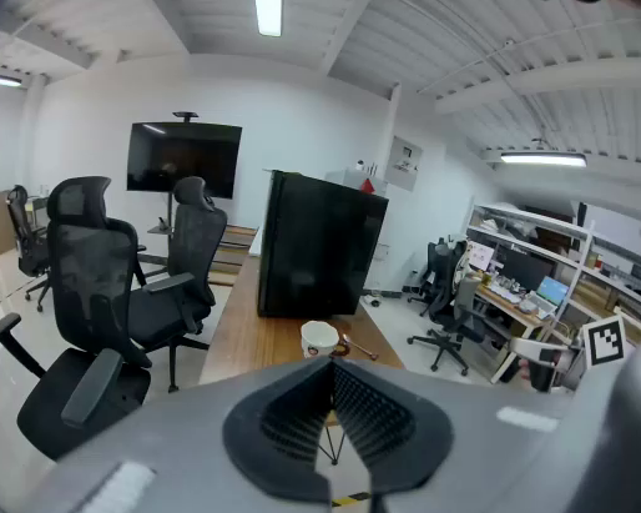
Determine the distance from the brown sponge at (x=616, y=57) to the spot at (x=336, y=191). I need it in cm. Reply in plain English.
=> I'd need a view that shows the brown sponge, and this one doesn't.
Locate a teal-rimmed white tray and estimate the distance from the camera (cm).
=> I don't see a teal-rimmed white tray.
Find a white wall and give the pixel.
=> (x=412, y=219)
